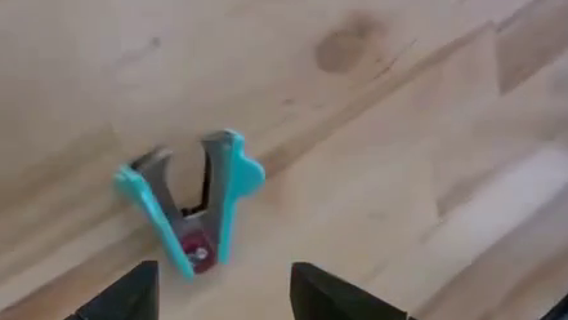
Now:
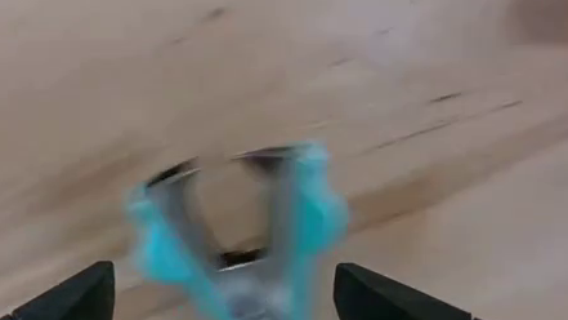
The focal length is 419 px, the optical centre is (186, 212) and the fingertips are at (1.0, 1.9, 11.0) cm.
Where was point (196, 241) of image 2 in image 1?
[166, 201]
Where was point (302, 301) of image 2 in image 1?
[229, 239]
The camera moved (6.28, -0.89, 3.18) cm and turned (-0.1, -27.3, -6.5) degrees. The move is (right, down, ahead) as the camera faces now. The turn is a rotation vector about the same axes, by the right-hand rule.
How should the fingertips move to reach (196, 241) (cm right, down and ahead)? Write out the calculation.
Same point in image 1: (166, 201)
Lens distortion: small
Corrected for the turn = (166, 201) rotated by (0.1, 27.3, 6.5) degrees = (379, 209)
Disparity in x = 379 - 196 = 183 px
Pixels from centre = 379 - 186 = 193 px
Depth = (focal length * move right - pixels from centre * move ahead) / disparity = (419 * 6.28 - 193 * 3.18) / 183 = (2631.32 - 613.74) / 183 = 2017.58 / 183 = 11.0 cm
Right of the camera = (x - centre x) * depth / focal length = (196 - 186) * 11.0 / 419 = 0.3 cm
Down from the camera = (y - centre y) * depth / focal length = (241 - 212) * 11.0 / 419 = 0.8 cm
From the fingertips = (right, down, depth) - fingertips = (0.3, 0.8, 11.0) - (1.0, 1.9, 11.0) = (-0.7, -1.1, 0.0) cm
Would closing now pinch that exact spot? maybe
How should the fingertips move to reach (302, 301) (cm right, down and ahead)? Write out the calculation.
Same point in image 1: (229, 239)
Lens distortion: small
Corrected for the turn = (229, 239) rotated by (0.1, 27.3, 6.5) degrees = (455, 262)
Disparity in x = 455 - 302 = 153 px
Pixels from centre = 455 - 186 = 269 px
Depth = (focal length * move right - pixels from centre * move ahead) / disparity = (419 * 6.28 - 269 * 3.18) / 153 = (2631.32 - 855.42) / 153 = 1775.9 / 153 = 11.6 cm
Right of the camera = (x - centre x) * depth / focal length = (302 - 186) * 11.6 / 419 = 3.2 cm
Down from the camera = (y - centre y) * depth / focal length = (301 - 212) * 11.6 / 419 = 2.5 cm
From the fingertips = (right, down, depth) - fingertips = (3.2, 2.5, 11.6) - (1.0, 1.9, 11.0) = (2.2, 0.6, 0.6) cm
Would closing now pinch that exact spot? maybe
